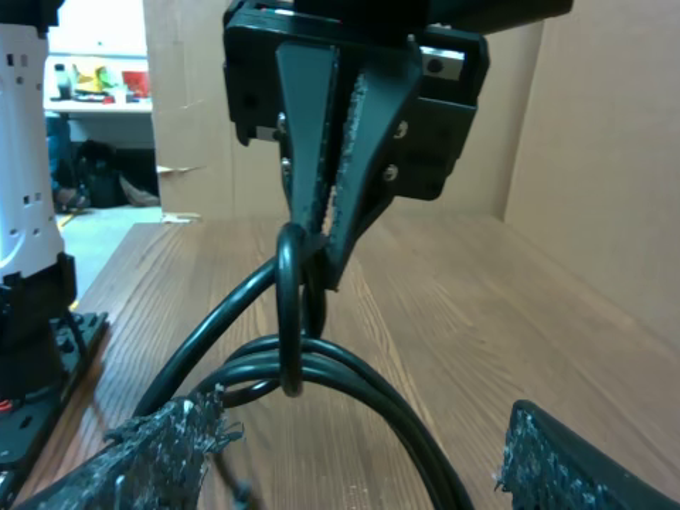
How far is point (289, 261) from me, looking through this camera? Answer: 4.4 inches
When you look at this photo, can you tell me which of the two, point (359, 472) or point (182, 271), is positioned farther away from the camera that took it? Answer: Point (182, 271)
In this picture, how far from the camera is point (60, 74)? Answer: 135.0 inches
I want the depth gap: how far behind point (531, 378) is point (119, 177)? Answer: 114.5 inches
